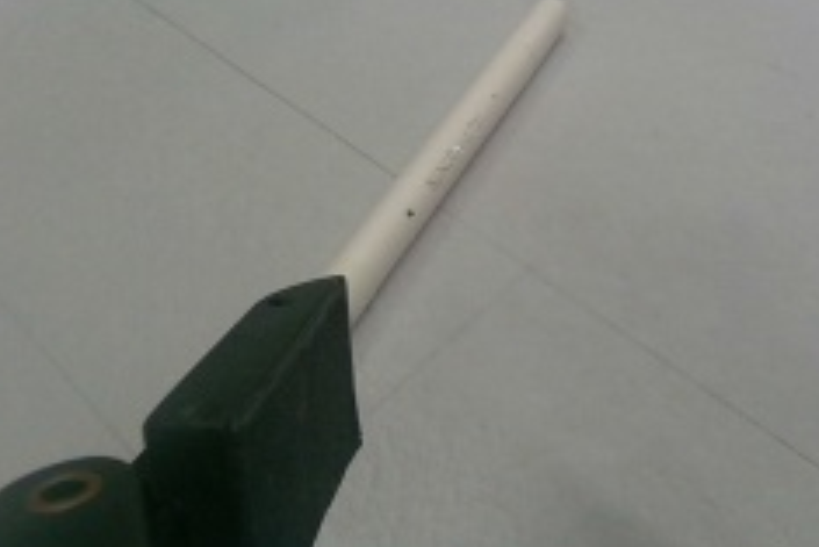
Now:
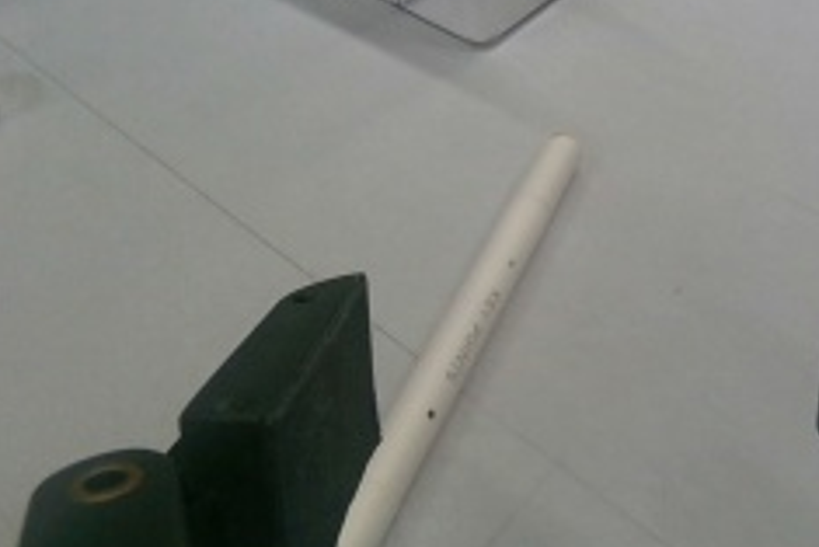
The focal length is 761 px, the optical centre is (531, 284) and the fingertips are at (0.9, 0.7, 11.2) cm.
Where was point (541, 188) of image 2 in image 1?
[530, 38]
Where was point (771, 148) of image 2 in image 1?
[755, 22]
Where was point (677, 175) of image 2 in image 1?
[661, 40]
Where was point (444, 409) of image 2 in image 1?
[424, 212]
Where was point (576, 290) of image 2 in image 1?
[557, 128]
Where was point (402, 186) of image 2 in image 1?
[395, 42]
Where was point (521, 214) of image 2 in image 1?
[508, 58]
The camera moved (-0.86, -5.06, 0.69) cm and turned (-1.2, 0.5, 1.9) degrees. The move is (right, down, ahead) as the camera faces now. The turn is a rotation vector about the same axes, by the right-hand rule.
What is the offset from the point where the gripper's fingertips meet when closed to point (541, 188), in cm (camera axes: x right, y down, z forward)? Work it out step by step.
Match in image 1: (530, 38)
Lens distortion: small
Corrected for the turn = (530, 38) rotated by (1.2, -0.5, -1.9) degrees = (515, 21)
Shift in y = 21 − 188 = -167 px
Pixels from centre = 21 − 284 = -263 px
Depth = (focal length × move down − pixels from centre × move ahead) ÷ shift = (761 × (-5.06) − (-263) × 0.69) ÷ (-167) = (-3850.66 − (-181.47)) ÷ (-167) = -3669.19 ÷ (-167) = 22.0 cm
Right of the camera = (x − centre x) × depth ÷ focal length = (541 − 531) × 22.0 ÷ 761 = 0.3 cm
Down from the camera = (y − centre y) × depth ÷ focal length = (188 − 284) × 22.0 ÷ 761 = -2.8 cm
Offset = (right, down, depth) − fingertips = (0.3, -2.8, 22.0) − (0.9, 0.7, 11.2) = (-0.6, -3.5, 10.8) cm
Between the fingers? no
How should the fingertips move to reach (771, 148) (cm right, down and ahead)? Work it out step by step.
Match in image 1: (755, 22)
Lens distortion: small
Corrected for the turn = (755, 22) rotated by (1.2, -0.5, -1.9) degrees = (740, -3)
Shift in y = -3 − 148 = -151 px
Pixels from centre = -3 − 284 = -287 px
Depth = (focal length × move down − pixels from centre × move ahead) ÷ shift = (761 × (-5.06) − (-287) × 0.69) ÷ (-151) = (-3850.66 − (-198.03)) ÷ (-151) = -3652.63 ÷ (-151) = 24.2 cm
Right of the camera = (x − centre x) × depth ÷ focal length = (771 − 531) × 24.2 ÷ 761 = 7.6 cm
Down from the camera = (y − centre y) × depth ÷ focal length = (148 − 284) × 24.2 ÷ 761 = -4.3 cm
Offset = (right, down, depth) − fingertips = (7.6, -4.3, 24.2) − (0.9, 0.7, 11.2) = (6.7, -5.0, 13.0) cm
Between the fingers? no
